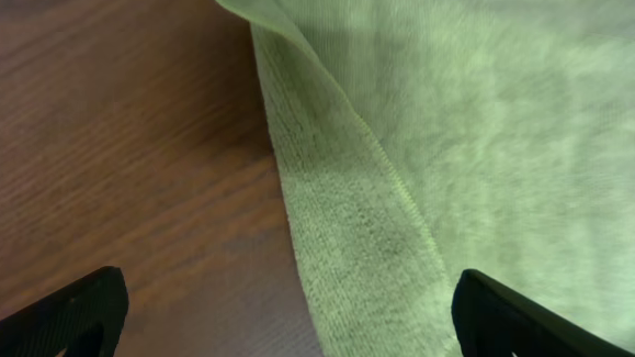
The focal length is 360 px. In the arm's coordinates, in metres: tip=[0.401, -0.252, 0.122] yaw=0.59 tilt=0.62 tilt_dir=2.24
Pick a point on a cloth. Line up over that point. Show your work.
Cloth: at (445, 67)
Going straight down, the gripper lands at: (297, 249)
Gap right in the image ≈ 0.095 m
Gap up in the image ≈ 0.115 m
Image right, in the arm's axes = (cos(yaw), sin(yaw)) = (cos(0.59), sin(0.59)) = (0.831, 0.556)
Image up, in the arm's axes = (-sin(yaw), cos(yaw)) = (-0.556, 0.831)
Move = gap right × image right + gap up × image up = 0.095 × (0.831, 0.556) + 0.115 × (-0.556, 0.831) = (0.015, 0.148) m
Goal = tip + move = (0.401, -0.252) + (0.015, 0.148) = (0.416, -0.104) m
Distance to move = √(0.015² + 0.148²) = 0.149 m
Lined up before moving (within 0.02 m)? 0.149 ≥ 0.02, so no
